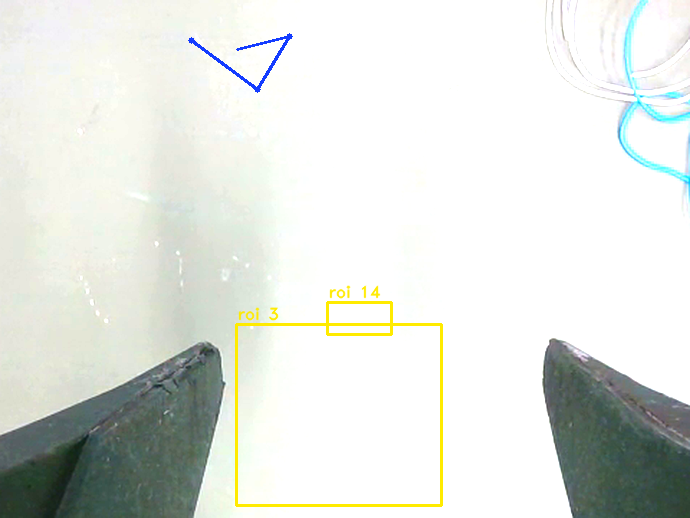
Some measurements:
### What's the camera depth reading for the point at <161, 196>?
12.2 inches

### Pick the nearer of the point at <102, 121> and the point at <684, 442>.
The point at <684, 442>

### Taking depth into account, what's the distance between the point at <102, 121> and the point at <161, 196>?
2.0 inches

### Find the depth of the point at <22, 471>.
2.7 inches

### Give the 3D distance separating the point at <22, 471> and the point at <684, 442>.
3.5 inches

